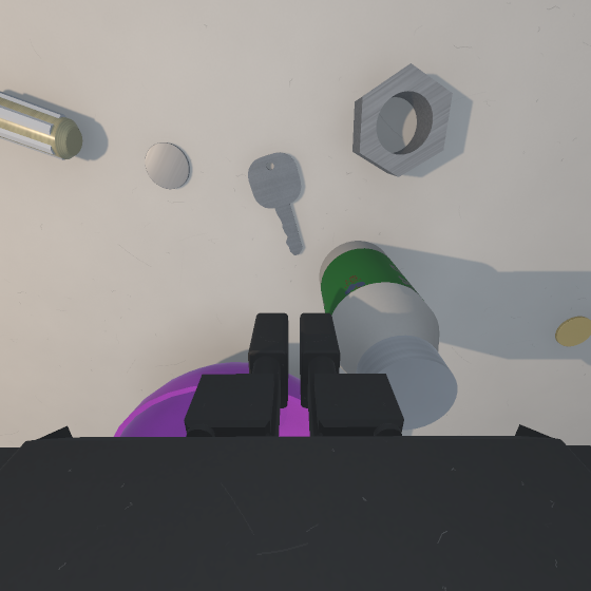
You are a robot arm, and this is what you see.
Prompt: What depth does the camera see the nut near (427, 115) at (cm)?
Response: 14.4 centimeters

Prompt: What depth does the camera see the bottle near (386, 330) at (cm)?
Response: 11.0 centimeters

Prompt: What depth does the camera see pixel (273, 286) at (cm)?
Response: 19.7 centimeters

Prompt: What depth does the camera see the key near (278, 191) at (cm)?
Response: 16.9 centimeters

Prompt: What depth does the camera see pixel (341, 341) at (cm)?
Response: 12.3 centimeters

